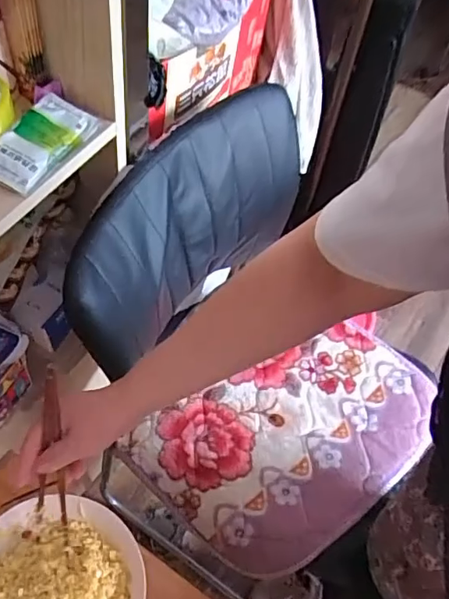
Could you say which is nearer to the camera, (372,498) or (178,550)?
(372,498)

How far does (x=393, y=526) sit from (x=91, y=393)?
41.5 centimetres

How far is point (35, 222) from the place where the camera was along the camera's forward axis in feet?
2.089

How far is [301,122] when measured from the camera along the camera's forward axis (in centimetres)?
99.8

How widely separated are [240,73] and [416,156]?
0.638 metres

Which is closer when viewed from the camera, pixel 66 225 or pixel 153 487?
pixel 66 225

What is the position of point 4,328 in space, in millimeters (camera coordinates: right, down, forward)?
(-284, 40, 603)

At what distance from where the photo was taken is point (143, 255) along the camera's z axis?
630 mm

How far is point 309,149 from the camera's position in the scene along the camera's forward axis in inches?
41.49

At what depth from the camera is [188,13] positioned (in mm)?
652

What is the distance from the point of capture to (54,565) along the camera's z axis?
500 mm

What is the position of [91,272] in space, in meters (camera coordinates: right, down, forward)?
(-0.149, -0.026, 0.541)

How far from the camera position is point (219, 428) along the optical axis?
83.0cm

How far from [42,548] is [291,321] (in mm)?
384

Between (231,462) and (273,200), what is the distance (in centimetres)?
41.5

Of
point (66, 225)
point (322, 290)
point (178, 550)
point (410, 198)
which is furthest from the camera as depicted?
point (178, 550)

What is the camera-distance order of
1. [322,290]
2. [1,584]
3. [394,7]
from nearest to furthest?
[322,290] → [1,584] → [394,7]

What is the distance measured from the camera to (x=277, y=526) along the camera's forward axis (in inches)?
29.08

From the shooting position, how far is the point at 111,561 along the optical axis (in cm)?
53.4

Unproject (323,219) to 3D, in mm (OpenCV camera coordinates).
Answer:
(59, -49, 375)

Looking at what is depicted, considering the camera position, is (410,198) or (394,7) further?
(394,7)

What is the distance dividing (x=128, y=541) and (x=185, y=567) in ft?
2.130

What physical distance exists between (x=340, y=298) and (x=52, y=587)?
0.406m
